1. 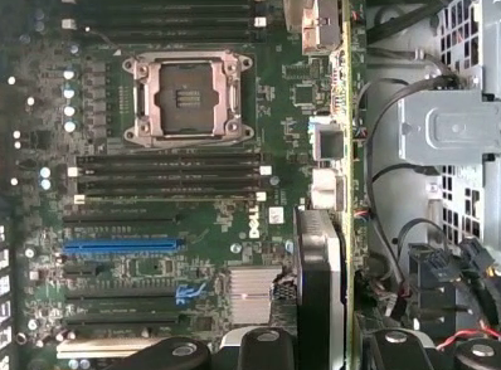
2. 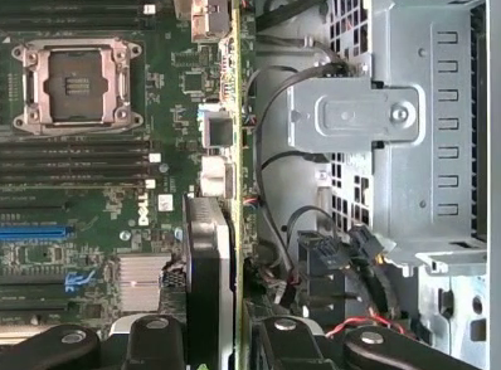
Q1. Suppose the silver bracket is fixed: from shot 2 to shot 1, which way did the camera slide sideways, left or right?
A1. Left

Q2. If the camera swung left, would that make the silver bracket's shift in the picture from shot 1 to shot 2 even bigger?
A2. No

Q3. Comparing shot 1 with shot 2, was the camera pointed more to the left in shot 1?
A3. Yes

